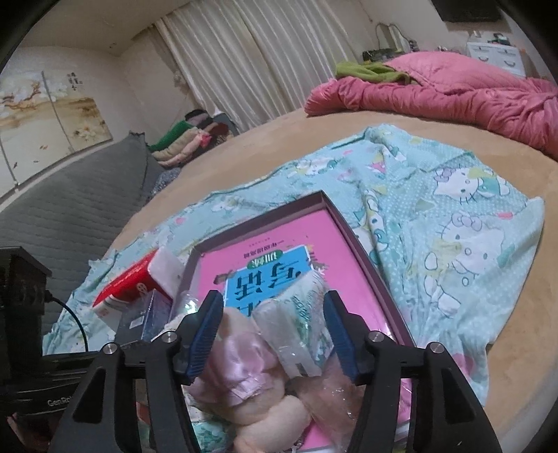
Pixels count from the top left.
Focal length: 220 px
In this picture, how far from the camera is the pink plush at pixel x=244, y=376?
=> 0.3 feet
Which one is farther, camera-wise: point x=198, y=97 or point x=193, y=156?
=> point x=198, y=97
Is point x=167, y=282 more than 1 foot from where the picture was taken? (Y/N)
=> N
